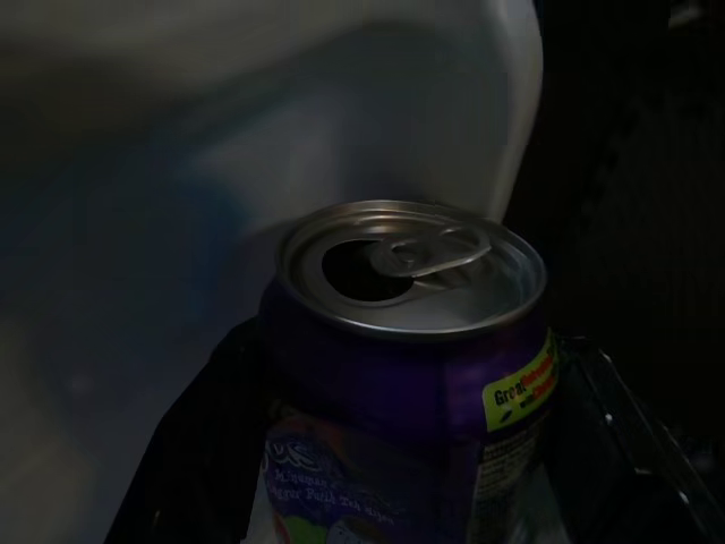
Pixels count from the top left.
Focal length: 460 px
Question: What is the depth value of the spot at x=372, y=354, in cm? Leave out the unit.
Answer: 7.0

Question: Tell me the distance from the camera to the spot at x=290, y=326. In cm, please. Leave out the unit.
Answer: 7.7

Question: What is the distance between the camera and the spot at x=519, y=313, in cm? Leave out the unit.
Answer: 7.4

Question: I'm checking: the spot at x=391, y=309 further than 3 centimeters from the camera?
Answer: yep

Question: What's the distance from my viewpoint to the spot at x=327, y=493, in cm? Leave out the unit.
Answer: 8.2

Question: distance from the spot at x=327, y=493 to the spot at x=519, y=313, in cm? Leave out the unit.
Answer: 4.7

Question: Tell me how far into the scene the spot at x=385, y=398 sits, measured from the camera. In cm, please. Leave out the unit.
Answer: 6.9

